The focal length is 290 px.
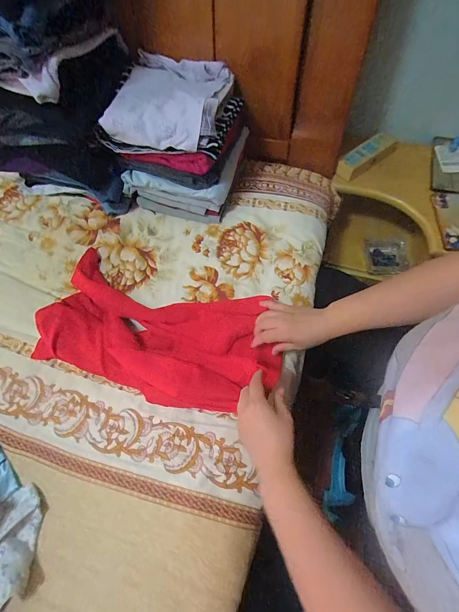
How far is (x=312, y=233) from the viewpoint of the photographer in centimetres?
64.8

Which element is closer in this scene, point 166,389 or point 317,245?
point 166,389

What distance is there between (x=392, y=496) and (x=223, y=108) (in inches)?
26.32

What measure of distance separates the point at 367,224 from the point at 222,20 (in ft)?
2.030

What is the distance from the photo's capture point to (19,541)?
43.1cm

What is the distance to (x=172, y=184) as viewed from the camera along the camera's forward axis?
64.5cm

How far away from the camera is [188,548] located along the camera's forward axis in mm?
421

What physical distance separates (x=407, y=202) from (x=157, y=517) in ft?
2.712

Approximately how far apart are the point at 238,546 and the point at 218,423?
0.563 ft

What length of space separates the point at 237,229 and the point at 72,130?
390 millimetres

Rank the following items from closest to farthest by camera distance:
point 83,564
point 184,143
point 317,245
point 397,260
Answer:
point 83,564 → point 184,143 → point 317,245 → point 397,260

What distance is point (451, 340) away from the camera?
241 millimetres

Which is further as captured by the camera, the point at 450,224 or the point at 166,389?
the point at 450,224

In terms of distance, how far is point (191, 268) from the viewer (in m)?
0.637

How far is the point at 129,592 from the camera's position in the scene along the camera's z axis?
0.398 m

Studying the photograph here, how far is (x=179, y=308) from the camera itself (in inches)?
22.66

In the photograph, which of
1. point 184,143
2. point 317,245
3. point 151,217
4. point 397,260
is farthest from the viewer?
point 397,260

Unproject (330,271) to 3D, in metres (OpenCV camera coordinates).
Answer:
(0.296, -0.100, 0.857)

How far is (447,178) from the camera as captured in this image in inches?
29.36

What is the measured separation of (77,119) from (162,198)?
0.213 m

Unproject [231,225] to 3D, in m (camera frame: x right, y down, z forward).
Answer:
(0.004, -0.185, 0.675)

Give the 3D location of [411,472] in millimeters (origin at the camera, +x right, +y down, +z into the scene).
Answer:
(145, 133, 232)

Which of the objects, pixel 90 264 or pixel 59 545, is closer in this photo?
pixel 59 545
